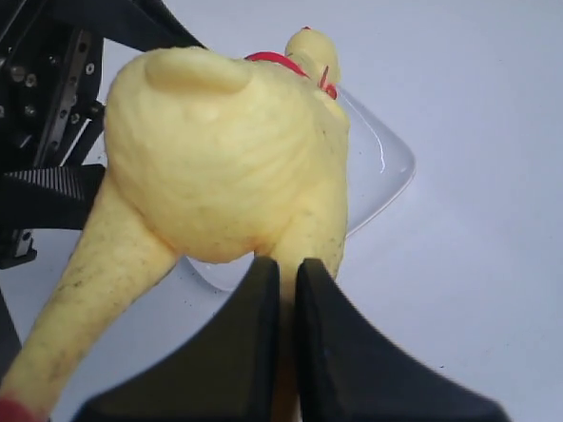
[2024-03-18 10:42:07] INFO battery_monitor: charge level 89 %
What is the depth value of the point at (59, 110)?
19.2 centimeters
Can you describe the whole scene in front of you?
A yellow plush toy with a red band is close to my camera, with black gripper parts at the left and bottom edges of the view. Behind the toy is a pale, shallow dish or tray. It rests on a light grey-white surface that is otherwise mostly empty.
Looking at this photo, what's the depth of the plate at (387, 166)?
47.2 centimeters
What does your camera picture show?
It shows a yellow stuffed toy up close by my black gripper, above a pale dish on a light surface.
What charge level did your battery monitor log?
89 %
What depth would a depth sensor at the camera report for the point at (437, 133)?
49.2 centimeters
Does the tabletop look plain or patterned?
Plain, with no obvious pattern
